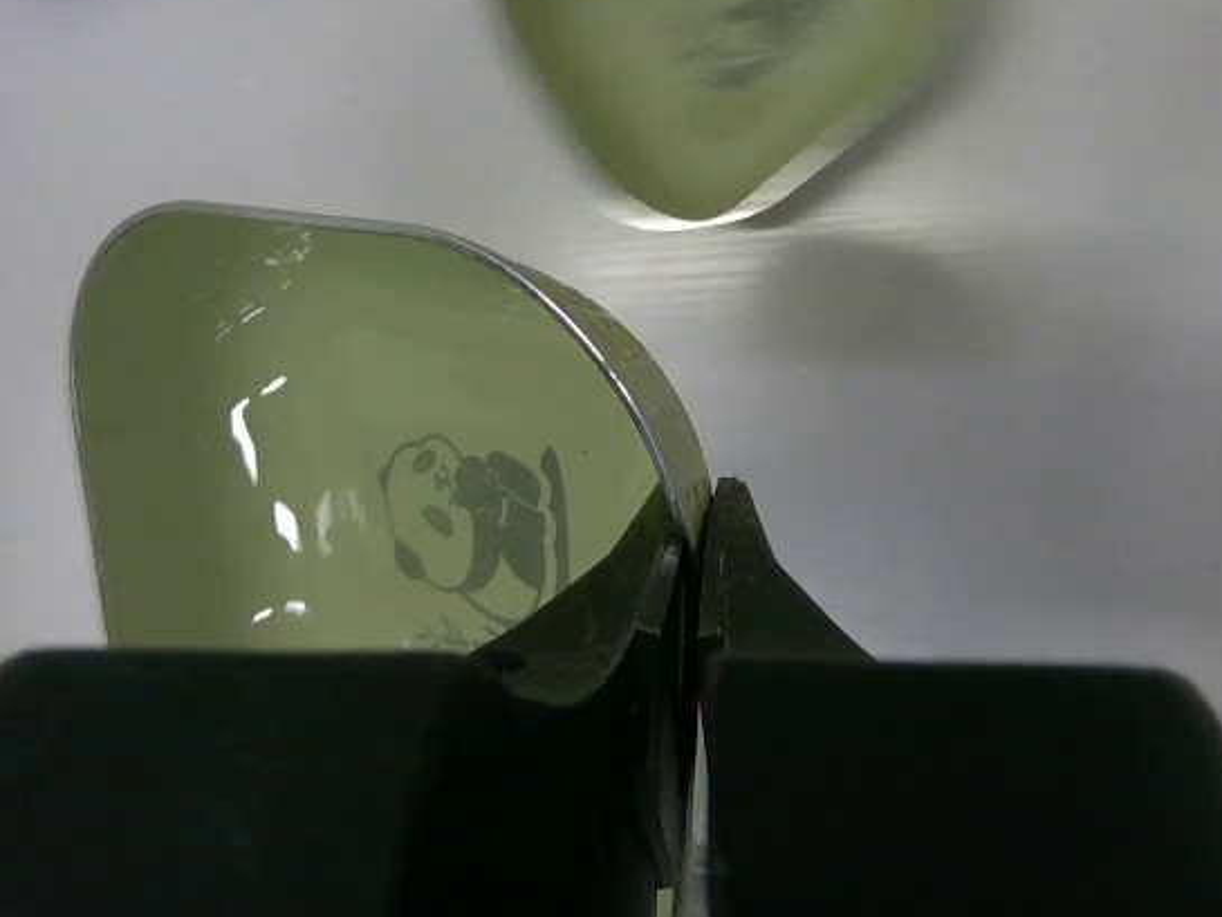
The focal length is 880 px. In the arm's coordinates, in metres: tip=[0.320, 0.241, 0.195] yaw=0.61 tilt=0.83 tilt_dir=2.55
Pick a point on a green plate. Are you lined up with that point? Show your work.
Green plate: pixel (720, 16)
Going straight down, the gripper lands at: (909, 391)
Offset right in the picture ≈ -0.069 m
Offset up in the picture ≈ 0.134 m
Picture right, in the arm's axes = (cos(yaw), sin(yaw)) = (cos(0.61), sin(0.61)) = (0.820, 0.573)
Picture up, in the arm's axes = (-sin(yaw), cos(yaw)) = (-0.573, 0.820)
Move = offset right × picture right + offset up × picture up = -0.069 × (0.820, 0.573) + 0.134 × (-0.573, 0.820) = (-0.133, 0.070) m
Goal = tip + move = (0.320, 0.241) + (-0.133, 0.070) = (0.187, 0.311) m
Length of the move = √((-0.133)² + 0.070²) = 0.150 m
Lined up (within 0.02 m)? 0.150 ≥ 0.02, so no
